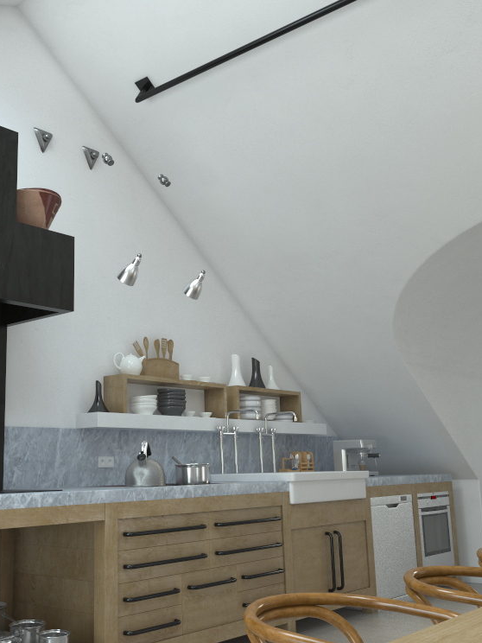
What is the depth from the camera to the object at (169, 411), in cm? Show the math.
Opposite edges: (157, 410), (184, 410)
True span parallel to the image plane ≈ 19.6 cm
Apparent span = 184 − 157 = 27 px
Focal length ≈ 770 px
Distance from the camera = focal length × true span ÷ apparent span = 770 × 19.6 ÷ 27 = 559.0 cm
